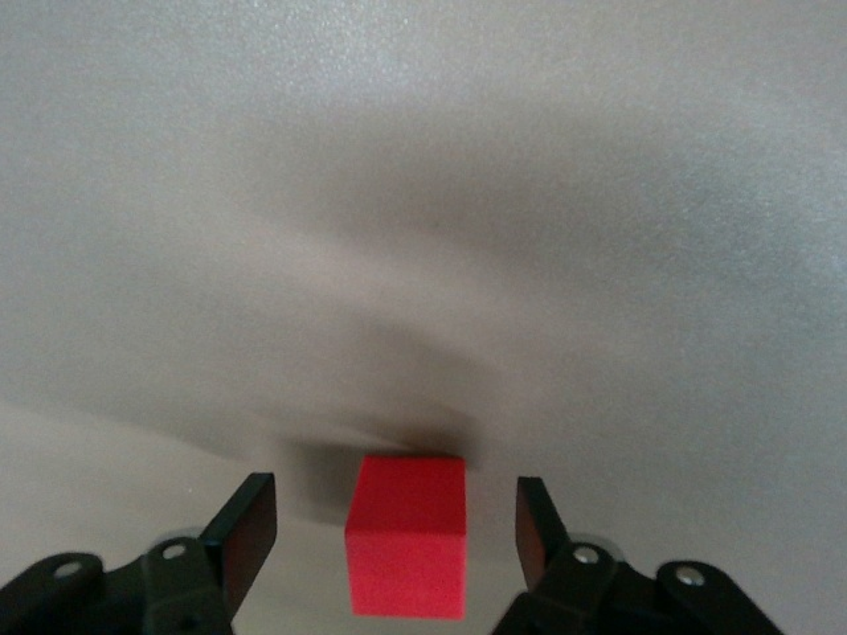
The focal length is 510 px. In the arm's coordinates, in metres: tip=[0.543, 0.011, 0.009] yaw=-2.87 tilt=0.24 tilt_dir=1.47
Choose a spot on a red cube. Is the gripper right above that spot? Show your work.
Red cube: pixel (409, 533)
Going straight down, the gripper lands at: (395, 517)
Gap right in the picture ≈ 0.009 m
Gap up in the picture ≈ 0.017 m, ignoring height (the point only appears below the landing spot because of the viewpoint)
Picture right, in the arm's axes = (cos(yaw), sin(yaw)) = (cos(-2.87), sin(-2.87)) = (-0.963, -0.268)
Picture up, in the arm's axes = (-sin(yaw), cos(yaw)) = (0.268, -0.963)
Move = gap right · picture right + gap up · picture up = 0.009 · (-0.963, -0.268) + 0.017 · (0.268, -0.963) = (-0.004, -0.019) m
Goal = tip + move = (0.543, 0.011) + (-0.004, -0.019) = (0.539, -0.008) m
Distance to move = √((-0.004)² + (-0.019)²) = 0.019 m
Lined up (within 0.02 m)? 0.019 < 0.02, so yes
